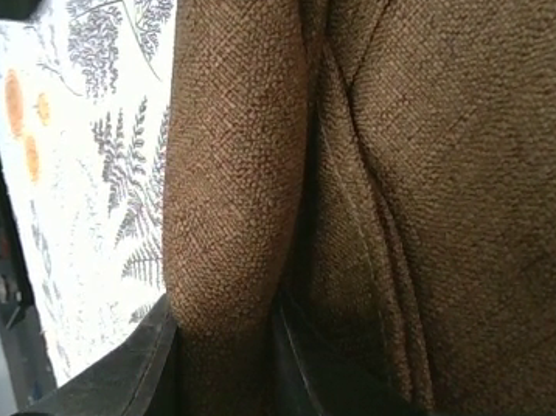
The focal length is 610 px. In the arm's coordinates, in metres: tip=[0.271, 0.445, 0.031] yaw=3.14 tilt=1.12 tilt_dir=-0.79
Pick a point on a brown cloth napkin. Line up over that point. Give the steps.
Brown cloth napkin: at (449, 132)
Spot straight below the gripper: (279, 294)
Error right in the picture ≈ 0.050 m
Error up in the picture ≈ 0.042 m
Picture right, in the arm's axes = (cos(yaw), sin(yaw)) = (cos(3.14), sin(3.14)) = (-1.000, 0.002)
Picture up, in the arm's axes = (-sin(yaw), cos(yaw)) = (-0.002, -1.000)
Move = error right × picture right + error up × picture up = 0.050 × (-1.000, 0.002) + 0.042 × (-0.002, -1.000) = (-0.050, -0.042) m
Goal = tip + move = (0.271, 0.445) + (-0.050, -0.042) = (0.221, 0.403) m
Distance to move = √((-0.050)² + (-0.042)²) = 0.065 m
Already lined up (within 0.02 m)? 0.065 ≥ 0.02, so no
